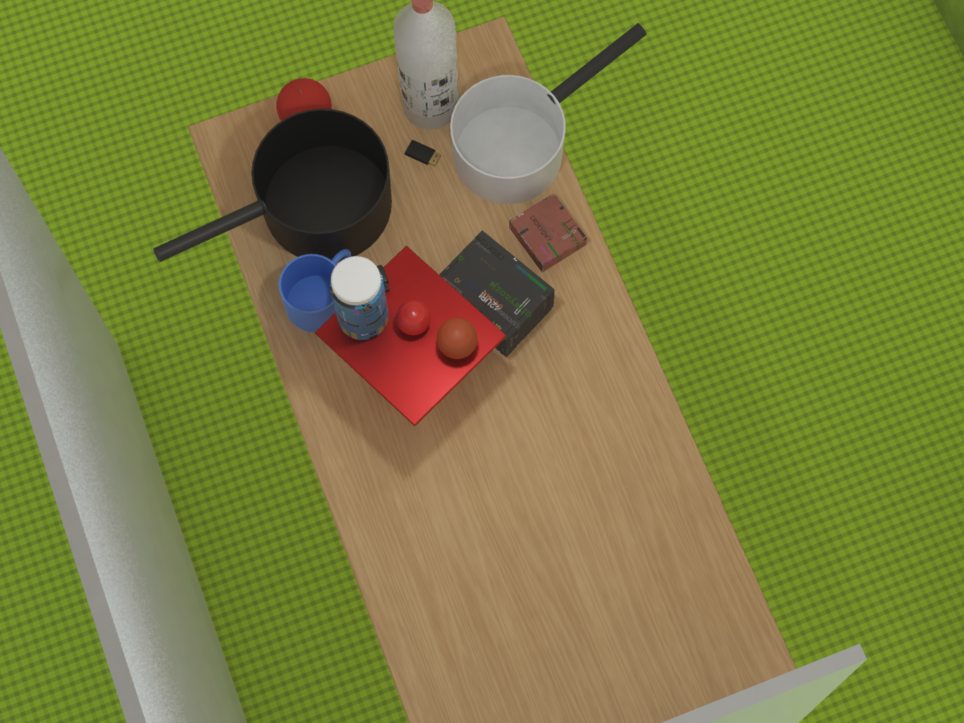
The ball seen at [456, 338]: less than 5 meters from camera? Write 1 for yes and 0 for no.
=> 1
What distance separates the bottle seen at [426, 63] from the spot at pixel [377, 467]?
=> 0.58 meters
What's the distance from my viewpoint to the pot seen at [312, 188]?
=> 2.72 meters
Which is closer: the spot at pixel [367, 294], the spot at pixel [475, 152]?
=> the spot at pixel [367, 294]
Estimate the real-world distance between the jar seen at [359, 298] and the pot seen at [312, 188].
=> 0.40 meters
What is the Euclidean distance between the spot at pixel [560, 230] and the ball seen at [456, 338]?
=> 0.31 meters
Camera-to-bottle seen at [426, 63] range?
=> 2.56 meters
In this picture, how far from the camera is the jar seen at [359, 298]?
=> 2.38 meters
